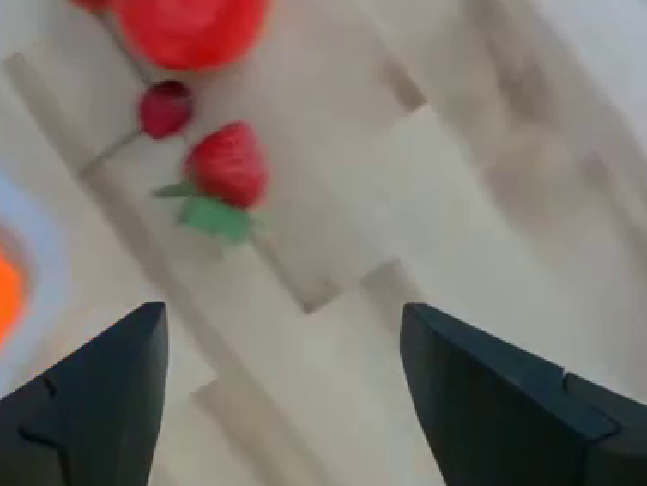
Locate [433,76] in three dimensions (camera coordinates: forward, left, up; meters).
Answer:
(0.226, -0.042, 0.066)

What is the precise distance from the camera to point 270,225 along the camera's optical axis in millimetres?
226

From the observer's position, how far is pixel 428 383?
10.0 centimetres

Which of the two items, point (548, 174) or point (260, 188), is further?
point (548, 174)

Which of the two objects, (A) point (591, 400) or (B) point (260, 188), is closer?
(A) point (591, 400)

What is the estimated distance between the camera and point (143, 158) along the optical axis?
0.22 metres

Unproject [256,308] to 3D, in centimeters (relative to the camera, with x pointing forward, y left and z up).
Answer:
(22.9, 2.8, -2.7)

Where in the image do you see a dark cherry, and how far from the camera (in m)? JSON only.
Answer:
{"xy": [163, 107], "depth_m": 0.199}

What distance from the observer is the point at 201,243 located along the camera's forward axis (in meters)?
0.22

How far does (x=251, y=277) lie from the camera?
0.745ft

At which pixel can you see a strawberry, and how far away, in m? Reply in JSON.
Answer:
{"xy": [227, 165], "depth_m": 0.194}

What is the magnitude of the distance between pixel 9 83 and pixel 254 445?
180 millimetres

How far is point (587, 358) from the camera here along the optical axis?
0.25m

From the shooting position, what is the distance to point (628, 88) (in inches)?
9.24

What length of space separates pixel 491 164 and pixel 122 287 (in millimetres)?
157

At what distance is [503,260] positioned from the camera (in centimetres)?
23.7

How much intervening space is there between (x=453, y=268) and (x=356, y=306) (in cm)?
4.2

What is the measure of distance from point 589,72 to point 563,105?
1.6 cm
